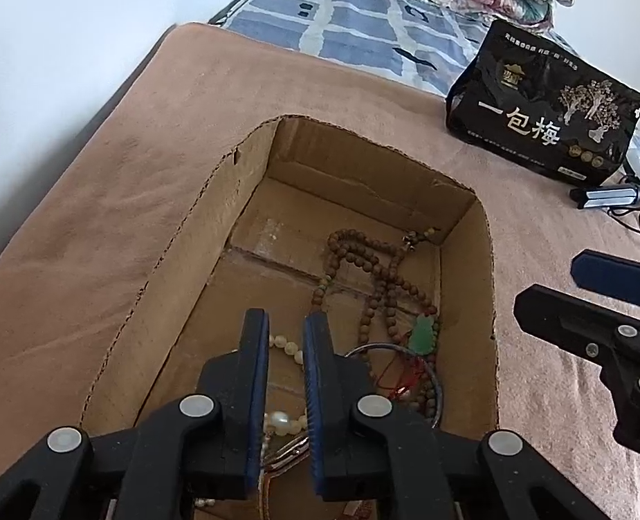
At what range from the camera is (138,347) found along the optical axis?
0.18 meters

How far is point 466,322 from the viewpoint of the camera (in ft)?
0.84

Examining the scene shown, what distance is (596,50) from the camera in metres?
1.33

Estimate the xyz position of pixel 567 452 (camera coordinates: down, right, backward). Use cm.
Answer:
(14.4, 18.1, -25.1)

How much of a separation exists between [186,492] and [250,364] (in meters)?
0.04

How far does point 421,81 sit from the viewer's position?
0.56 metres

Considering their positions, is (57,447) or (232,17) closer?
(57,447)

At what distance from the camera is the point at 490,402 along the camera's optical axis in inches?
7.83

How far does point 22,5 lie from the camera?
18.7cm

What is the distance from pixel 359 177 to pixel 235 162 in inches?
3.98

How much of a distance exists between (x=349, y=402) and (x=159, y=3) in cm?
46.8

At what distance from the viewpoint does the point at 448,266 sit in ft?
1.01

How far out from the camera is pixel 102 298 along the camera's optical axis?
9.25 inches

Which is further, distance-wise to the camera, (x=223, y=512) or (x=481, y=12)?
(x=481, y=12)

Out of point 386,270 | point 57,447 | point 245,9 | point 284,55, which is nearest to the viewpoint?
point 57,447

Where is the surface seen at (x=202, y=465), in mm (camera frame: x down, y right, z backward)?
(38, -20, -70)

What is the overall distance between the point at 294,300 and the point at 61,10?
0.27m

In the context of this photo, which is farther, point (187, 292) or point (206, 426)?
point (187, 292)

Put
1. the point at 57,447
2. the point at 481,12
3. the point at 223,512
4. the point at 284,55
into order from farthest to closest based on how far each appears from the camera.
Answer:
the point at 481,12, the point at 284,55, the point at 223,512, the point at 57,447

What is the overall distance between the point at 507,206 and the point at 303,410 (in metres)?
0.31

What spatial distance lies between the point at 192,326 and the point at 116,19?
28.8 centimetres

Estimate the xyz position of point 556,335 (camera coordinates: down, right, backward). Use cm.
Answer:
(2.9, 8.6, -13.6)

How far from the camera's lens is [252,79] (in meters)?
0.43
